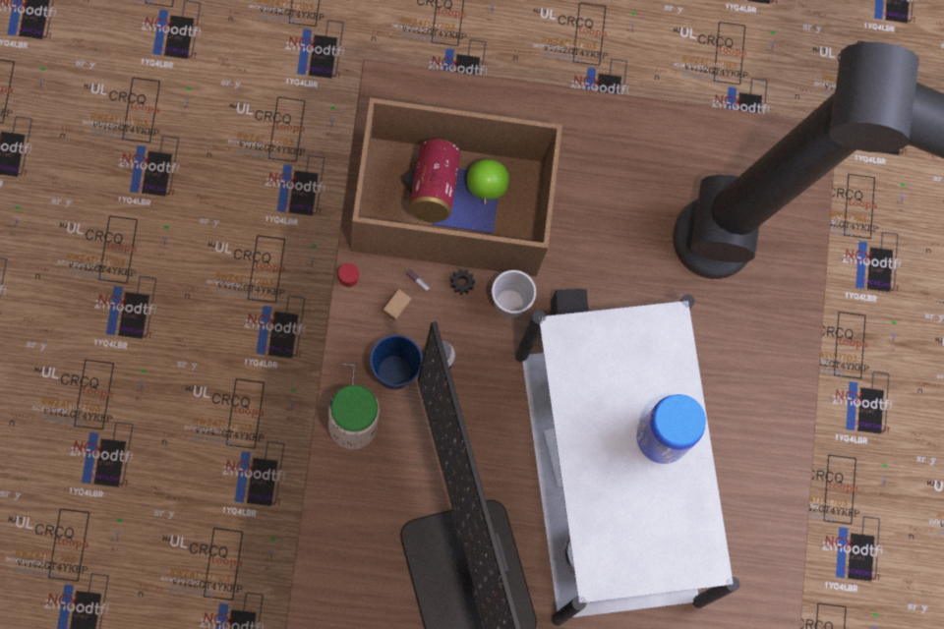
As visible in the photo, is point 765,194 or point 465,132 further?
point 465,132

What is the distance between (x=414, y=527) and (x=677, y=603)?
423mm

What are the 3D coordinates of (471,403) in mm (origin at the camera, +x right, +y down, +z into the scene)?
(-1, 140, 3098)

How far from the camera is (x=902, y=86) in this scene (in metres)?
2.47

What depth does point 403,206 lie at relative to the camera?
3164mm

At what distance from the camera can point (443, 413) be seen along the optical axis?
2.76 meters

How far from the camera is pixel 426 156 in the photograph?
10.111 ft

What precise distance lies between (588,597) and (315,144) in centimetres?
150.8

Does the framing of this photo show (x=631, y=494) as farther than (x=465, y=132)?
No

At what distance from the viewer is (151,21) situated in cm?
403.4

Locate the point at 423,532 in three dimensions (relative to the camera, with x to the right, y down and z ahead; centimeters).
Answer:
(-7.5, 33.6, 303.4)

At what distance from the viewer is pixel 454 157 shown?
3.09m

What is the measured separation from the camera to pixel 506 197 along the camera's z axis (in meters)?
3.18

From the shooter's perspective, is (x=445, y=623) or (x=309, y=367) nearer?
(x=445, y=623)

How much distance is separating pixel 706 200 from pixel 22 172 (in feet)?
5.08

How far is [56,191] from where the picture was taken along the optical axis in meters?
3.93

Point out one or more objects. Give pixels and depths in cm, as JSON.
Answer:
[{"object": "jar", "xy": [671, 428], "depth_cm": 269.9}, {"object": "cup", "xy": [513, 293], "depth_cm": 314.3}]

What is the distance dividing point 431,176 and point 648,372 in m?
0.48
